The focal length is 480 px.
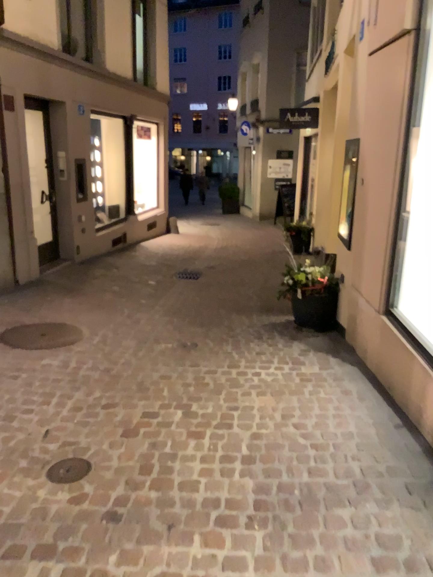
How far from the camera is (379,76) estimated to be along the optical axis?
3.34 m

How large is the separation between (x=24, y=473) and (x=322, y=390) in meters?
1.77

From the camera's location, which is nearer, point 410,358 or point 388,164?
point 410,358

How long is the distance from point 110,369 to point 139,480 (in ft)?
4.49

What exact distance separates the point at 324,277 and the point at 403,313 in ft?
3.77

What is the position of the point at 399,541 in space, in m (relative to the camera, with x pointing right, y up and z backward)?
(0.67, -0.95, -1.76)

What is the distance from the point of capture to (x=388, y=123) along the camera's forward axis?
329 cm

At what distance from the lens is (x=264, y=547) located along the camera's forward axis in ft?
5.78

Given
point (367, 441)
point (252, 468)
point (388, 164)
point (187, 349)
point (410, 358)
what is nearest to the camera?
point (252, 468)

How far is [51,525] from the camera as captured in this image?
1901mm

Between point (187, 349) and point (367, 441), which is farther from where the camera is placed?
point (187, 349)

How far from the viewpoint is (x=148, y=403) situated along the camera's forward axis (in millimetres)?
2930

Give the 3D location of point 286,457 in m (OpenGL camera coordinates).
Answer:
(0.34, -0.84, -2.31)

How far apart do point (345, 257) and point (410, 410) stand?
1.88 metres

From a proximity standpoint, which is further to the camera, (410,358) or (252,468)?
(410,358)

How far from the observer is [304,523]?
6.14ft

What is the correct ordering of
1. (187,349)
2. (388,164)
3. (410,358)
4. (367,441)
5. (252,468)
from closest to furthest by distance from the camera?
1. (252,468)
2. (367,441)
3. (410,358)
4. (388,164)
5. (187,349)

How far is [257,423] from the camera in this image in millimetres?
2650

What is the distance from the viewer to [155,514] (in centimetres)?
196

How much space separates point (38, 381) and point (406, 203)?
262cm

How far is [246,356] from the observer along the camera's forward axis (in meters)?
3.71

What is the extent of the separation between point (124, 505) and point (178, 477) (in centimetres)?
28

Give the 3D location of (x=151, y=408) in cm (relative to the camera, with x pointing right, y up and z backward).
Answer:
(-38, -75, -287)
